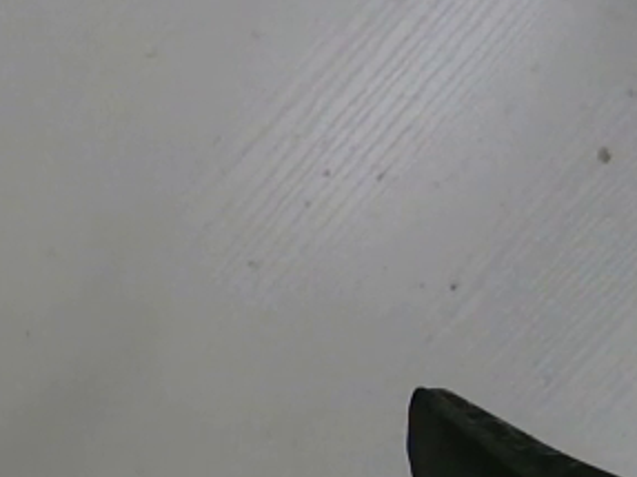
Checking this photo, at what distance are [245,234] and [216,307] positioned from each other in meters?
0.030

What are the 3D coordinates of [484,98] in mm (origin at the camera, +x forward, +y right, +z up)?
(340, 60, 51)

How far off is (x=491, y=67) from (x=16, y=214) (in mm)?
191

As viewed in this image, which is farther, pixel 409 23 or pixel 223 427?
pixel 409 23

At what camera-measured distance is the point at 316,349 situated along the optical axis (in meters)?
0.327

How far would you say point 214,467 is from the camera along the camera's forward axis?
321mm

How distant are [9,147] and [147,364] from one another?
10.5 centimetres

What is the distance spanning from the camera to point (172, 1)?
350 mm

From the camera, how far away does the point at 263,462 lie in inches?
12.63

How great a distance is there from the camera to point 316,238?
1.095 feet

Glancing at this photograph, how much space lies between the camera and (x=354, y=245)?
0.333 meters

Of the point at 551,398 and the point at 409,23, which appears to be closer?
the point at 551,398

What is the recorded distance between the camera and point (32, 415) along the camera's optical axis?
32.5cm

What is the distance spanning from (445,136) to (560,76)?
0.046 meters

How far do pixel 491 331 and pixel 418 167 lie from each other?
0.066 metres

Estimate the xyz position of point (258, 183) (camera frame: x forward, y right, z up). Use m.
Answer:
(0.337, -0.024, 0.021)

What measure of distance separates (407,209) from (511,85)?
5.9 centimetres

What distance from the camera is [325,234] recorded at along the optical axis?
1.095 ft

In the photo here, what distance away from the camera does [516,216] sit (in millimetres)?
333

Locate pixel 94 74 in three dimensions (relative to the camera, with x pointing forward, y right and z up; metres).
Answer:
(0.346, -0.090, 0.066)
